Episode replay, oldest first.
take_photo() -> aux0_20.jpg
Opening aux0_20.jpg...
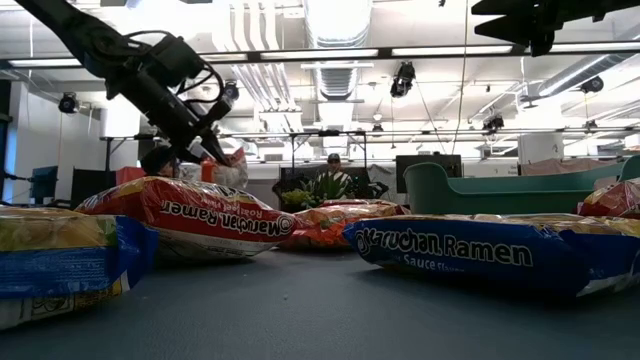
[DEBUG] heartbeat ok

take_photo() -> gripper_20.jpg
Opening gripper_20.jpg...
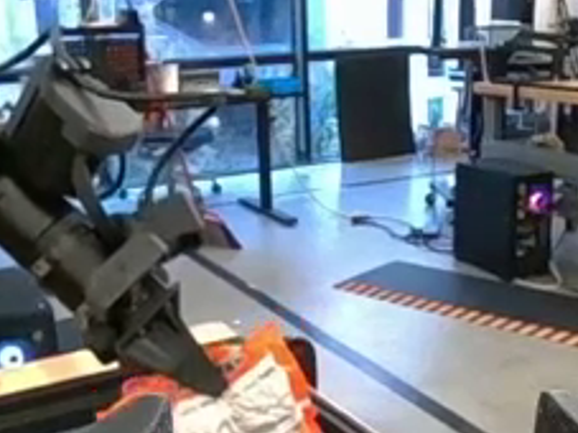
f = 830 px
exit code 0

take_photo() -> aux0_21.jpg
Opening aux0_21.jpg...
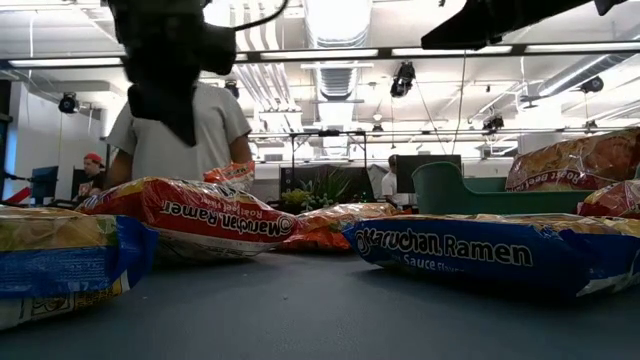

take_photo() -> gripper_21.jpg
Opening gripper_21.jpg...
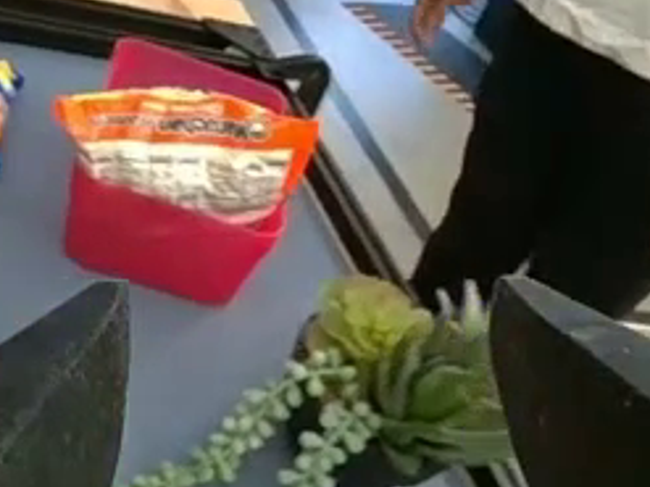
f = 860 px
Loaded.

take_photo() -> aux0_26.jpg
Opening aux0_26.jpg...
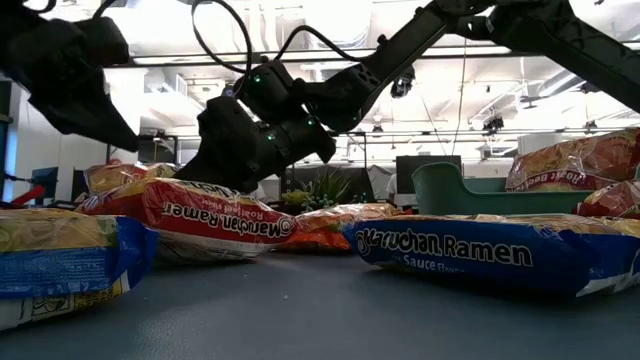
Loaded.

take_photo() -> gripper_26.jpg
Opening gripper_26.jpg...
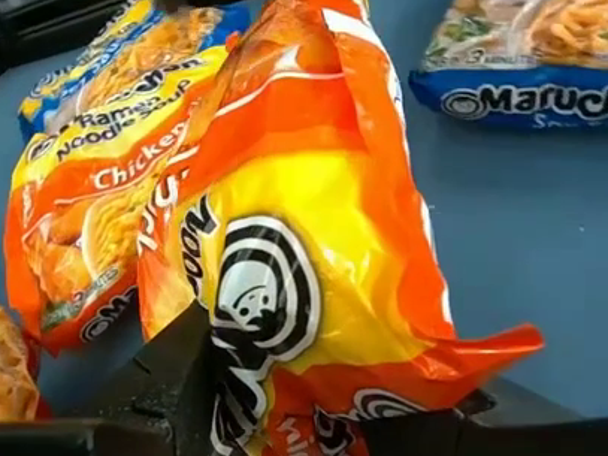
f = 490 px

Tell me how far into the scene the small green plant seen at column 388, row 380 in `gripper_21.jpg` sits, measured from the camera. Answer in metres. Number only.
0.40
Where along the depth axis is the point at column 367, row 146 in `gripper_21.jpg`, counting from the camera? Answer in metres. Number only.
2.52
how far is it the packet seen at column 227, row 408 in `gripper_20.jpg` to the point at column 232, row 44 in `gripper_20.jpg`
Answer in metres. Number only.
2.64
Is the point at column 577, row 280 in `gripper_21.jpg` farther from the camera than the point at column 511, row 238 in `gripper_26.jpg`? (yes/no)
yes
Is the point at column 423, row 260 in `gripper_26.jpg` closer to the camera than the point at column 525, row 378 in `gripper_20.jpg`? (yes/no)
yes
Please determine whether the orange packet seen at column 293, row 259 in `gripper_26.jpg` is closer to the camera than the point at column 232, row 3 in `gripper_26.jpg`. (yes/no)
yes
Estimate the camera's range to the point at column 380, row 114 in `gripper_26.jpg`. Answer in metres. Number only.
0.08
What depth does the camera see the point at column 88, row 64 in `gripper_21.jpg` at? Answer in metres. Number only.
0.68
